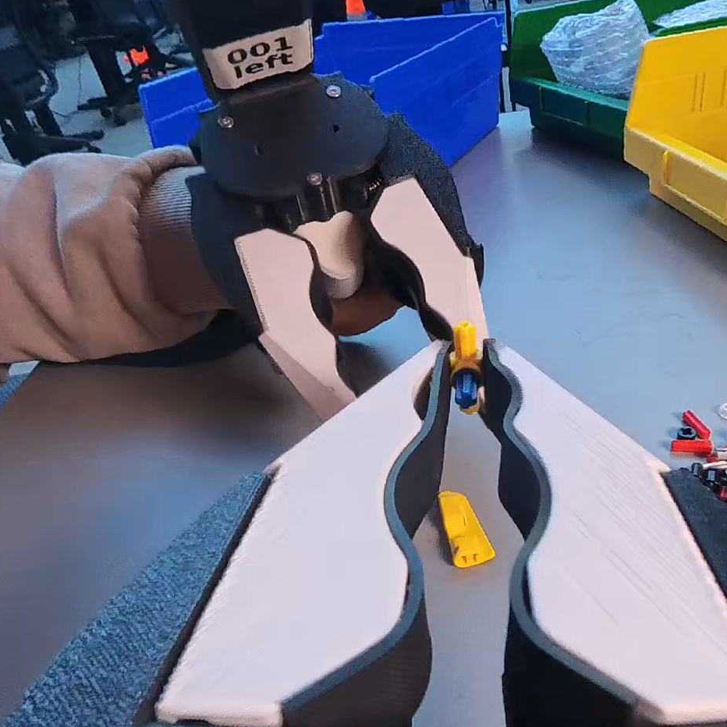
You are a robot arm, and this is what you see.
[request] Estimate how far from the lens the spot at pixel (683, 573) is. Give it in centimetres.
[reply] Approx. 7.0 cm
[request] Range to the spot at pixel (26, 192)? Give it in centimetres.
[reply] Approx. 36.7 cm
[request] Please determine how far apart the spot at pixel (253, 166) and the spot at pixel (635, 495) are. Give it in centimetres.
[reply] Approx. 20.7 cm
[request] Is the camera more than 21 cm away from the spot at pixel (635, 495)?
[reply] No
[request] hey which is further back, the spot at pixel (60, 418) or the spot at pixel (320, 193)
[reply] The spot at pixel (60, 418)
